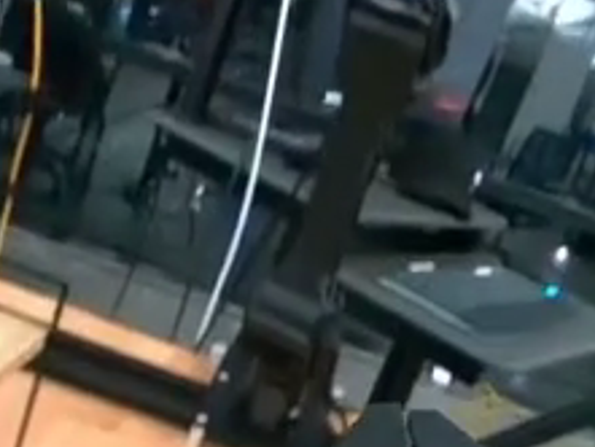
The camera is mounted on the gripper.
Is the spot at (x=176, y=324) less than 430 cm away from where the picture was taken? yes
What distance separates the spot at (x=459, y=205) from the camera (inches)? around 63.6 in
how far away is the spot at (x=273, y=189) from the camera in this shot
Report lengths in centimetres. around 135.8 cm
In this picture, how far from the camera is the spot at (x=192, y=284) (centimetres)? around 331.7 cm
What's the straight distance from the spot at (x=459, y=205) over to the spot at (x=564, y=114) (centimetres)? around 206.3 cm
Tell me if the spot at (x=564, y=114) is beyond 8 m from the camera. no
